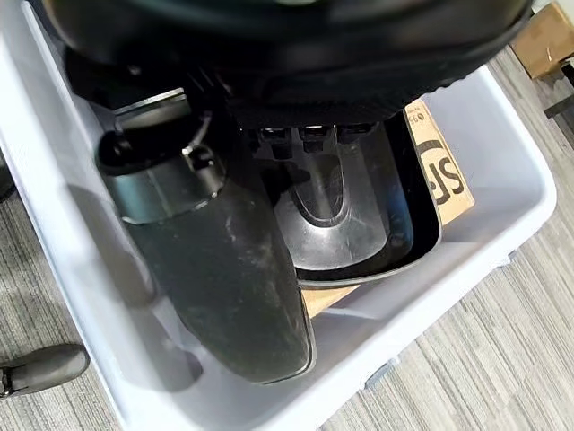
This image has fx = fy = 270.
From the camera's viewpoint, the farther of the point at (268, 121) and the point at (517, 274) is the point at (517, 274).
As the crow flies, the point at (311, 207) to the point at (469, 161) is 239mm.
From the camera's viewpoint, the closer of the point at (311, 207) and the point at (439, 197) is the point at (311, 207).
The point at (268, 121) lies at a distance from the point at (439, 197) of about 272mm.
In terms of distance to the camera, between the point at (469, 161) and the point at (567, 414) the larger belongs to the point at (567, 414).
Measured point to point, the point at (567, 414) and the point at (208, 250) are 1231mm apart.
The depth of the point at (208, 250) is 65mm.
